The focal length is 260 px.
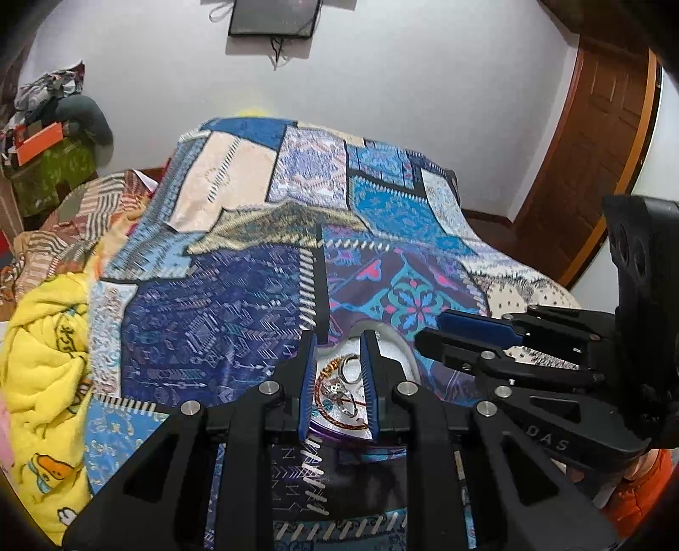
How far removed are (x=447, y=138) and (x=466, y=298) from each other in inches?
59.74

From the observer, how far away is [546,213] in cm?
154.0

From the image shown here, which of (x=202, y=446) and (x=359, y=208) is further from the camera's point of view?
(x=359, y=208)

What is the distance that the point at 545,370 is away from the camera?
0.084 metres

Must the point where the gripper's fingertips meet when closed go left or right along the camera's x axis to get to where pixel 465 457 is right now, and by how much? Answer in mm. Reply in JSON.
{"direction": "right", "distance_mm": 39}

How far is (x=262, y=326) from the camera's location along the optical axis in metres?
0.202

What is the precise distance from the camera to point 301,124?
0.655 meters

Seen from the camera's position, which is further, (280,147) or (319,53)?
(319,53)

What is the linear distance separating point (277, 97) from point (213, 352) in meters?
1.332

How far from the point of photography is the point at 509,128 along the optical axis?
53.50 inches

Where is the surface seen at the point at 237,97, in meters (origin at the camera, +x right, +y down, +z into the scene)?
(-0.519, -0.888, 1.023)

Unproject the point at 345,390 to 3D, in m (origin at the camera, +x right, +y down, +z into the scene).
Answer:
(0.003, 0.079, 0.163)

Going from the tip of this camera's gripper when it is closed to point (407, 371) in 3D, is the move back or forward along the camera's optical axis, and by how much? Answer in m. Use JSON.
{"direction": "forward", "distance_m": 0.043}

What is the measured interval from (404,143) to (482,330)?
1.528m

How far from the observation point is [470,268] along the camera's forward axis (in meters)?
0.340

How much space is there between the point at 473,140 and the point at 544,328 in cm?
177.2

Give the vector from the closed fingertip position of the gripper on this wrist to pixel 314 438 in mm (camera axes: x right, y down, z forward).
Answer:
(-18, 78, 21)

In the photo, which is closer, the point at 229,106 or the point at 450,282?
the point at 450,282

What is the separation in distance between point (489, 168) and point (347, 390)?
78.70 inches

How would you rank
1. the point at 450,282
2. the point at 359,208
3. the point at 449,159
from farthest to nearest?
the point at 449,159 > the point at 359,208 > the point at 450,282

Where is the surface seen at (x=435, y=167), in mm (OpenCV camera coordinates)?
(299, -334, 738)

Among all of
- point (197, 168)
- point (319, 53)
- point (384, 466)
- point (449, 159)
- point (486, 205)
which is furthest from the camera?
point (486, 205)

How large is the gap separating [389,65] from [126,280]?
4.776 feet

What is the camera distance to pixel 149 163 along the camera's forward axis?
3.603 feet

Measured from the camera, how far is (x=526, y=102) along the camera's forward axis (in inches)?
47.41

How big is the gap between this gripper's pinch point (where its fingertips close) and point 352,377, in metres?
0.056

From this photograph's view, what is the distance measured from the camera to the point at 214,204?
0.410m
